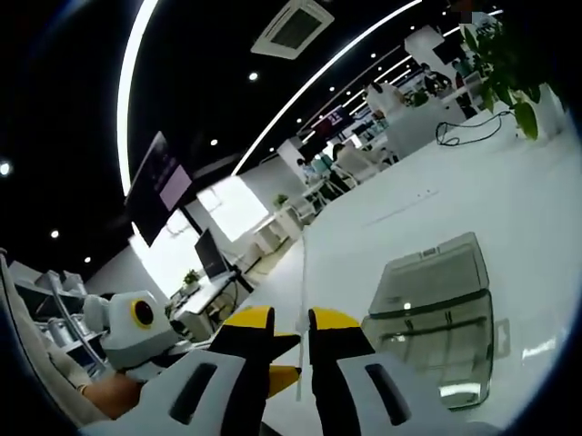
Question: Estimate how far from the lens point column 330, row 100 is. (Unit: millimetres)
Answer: 4833 millimetres from the camera.

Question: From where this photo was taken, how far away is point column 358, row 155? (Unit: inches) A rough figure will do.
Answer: It's about 75 inches away.

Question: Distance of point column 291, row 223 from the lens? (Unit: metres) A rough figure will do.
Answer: I'd estimate 4.16 metres.

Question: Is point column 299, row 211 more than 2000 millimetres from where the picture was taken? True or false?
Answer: true

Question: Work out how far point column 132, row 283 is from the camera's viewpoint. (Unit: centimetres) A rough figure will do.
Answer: That's 326 centimetres.

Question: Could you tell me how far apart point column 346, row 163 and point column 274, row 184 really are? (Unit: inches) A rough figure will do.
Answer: Roughly 151 inches.

